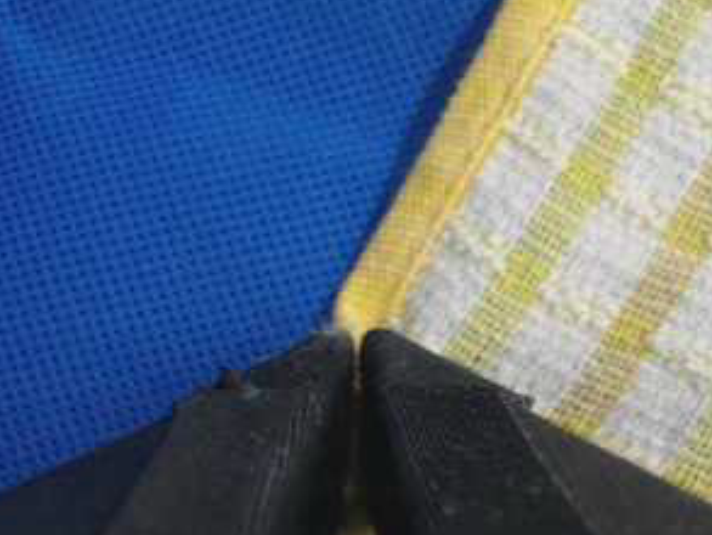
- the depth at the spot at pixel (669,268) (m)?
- 0.173 m
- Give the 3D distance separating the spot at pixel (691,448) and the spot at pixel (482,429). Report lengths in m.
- 0.062 m
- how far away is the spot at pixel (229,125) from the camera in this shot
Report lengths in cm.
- 16.6 cm
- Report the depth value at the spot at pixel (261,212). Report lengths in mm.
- 163 mm
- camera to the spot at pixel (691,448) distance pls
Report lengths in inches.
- 6.6 in
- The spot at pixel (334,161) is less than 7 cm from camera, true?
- no
